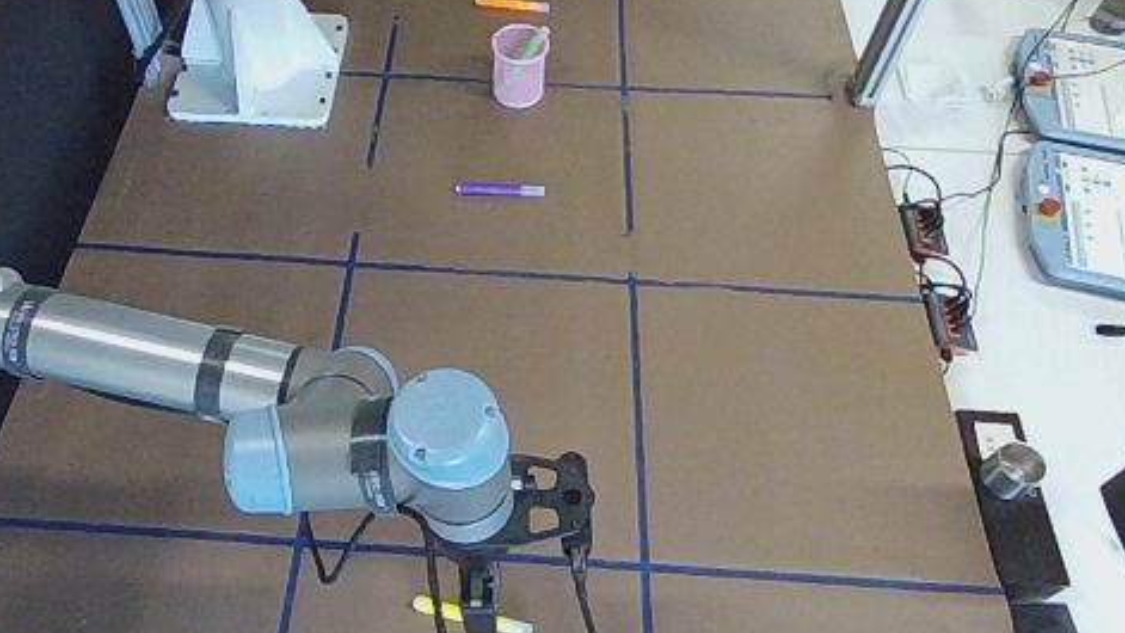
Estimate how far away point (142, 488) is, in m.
1.061
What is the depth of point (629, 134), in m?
1.407
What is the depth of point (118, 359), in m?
0.720
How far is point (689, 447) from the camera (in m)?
1.093
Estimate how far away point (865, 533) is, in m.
1.031
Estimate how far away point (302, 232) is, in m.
1.286
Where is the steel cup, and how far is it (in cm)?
(1011, 469), 108.6 cm
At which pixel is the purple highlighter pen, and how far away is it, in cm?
(507, 189), 132.9 cm
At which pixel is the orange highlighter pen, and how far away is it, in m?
(493, 1), 1.587 m
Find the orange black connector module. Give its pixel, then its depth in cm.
(923, 223), 138.7 cm
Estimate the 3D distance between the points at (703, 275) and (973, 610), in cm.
51.6
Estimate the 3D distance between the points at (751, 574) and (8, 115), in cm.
113.7
